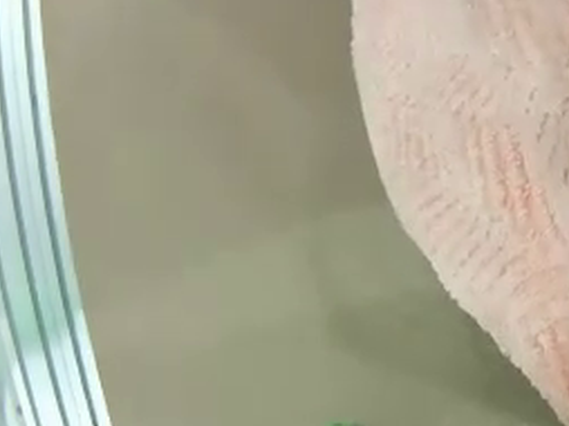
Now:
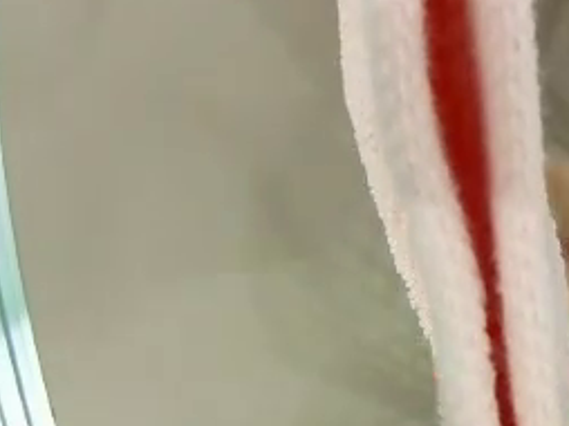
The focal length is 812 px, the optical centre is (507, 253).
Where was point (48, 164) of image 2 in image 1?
[101, 161]
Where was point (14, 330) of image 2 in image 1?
[55, 349]
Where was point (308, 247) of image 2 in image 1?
[368, 232]
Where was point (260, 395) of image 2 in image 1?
[324, 387]
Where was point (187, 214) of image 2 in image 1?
[246, 204]
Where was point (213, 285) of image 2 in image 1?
[274, 276]
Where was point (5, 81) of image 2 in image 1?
[55, 78]
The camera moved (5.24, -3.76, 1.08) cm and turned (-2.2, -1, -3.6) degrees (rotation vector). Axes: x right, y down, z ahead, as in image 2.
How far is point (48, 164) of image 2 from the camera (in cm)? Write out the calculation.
In image 1: (101, 161)
Lens distortion: too large to triangulate
Depth ≈ 48.9 cm
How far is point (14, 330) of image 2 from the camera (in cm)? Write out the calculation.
In image 1: (55, 349)
Lens distortion: too large to triangulate
Depth ≈ 65.3 cm
